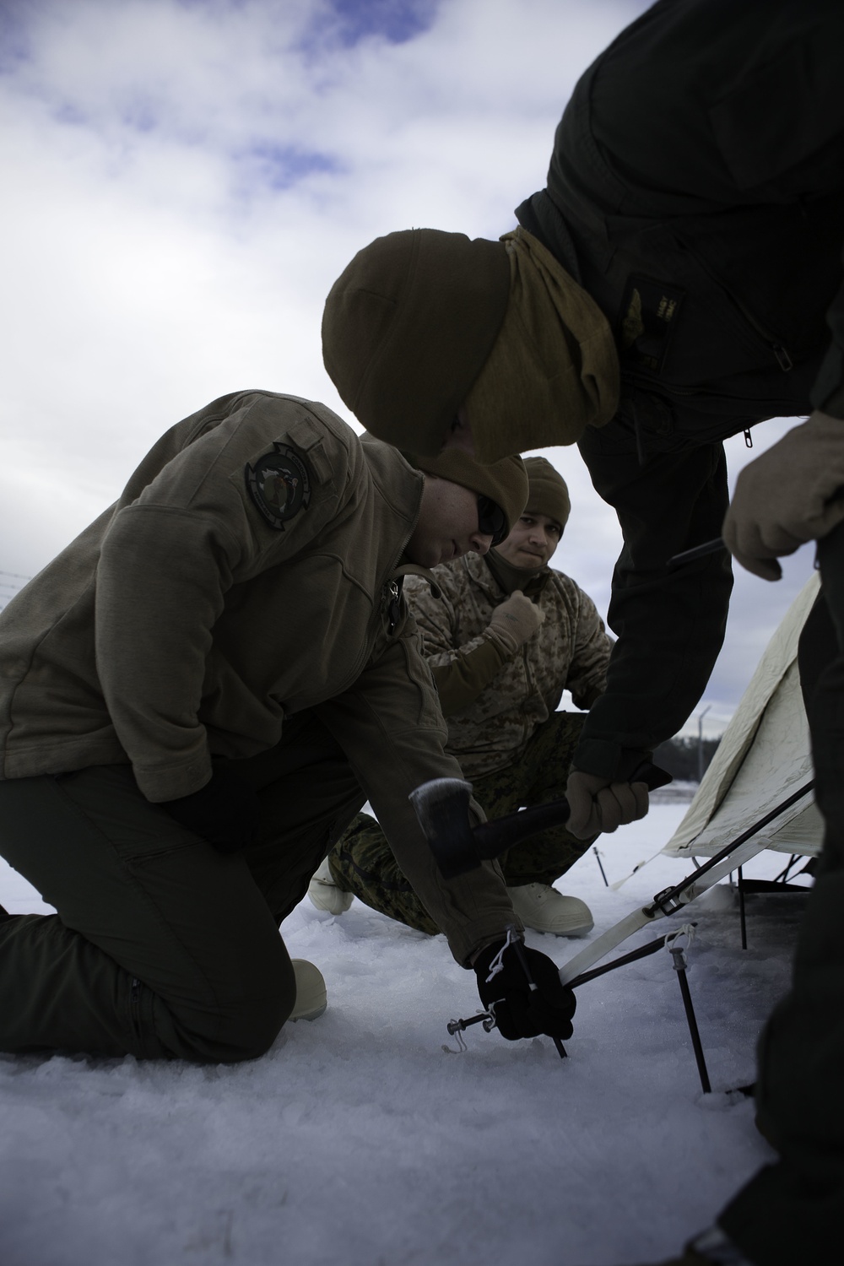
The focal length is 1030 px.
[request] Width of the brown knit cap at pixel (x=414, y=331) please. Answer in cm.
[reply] Width-wise, the brown knit cap at pixel (x=414, y=331) comes in at 23.1 centimetres.
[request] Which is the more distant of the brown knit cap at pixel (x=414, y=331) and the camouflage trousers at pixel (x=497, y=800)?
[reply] Of the brown knit cap at pixel (x=414, y=331) and the camouflage trousers at pixel (x=497, y=800), the more distant from the viewpoint is the camouflage trousers.
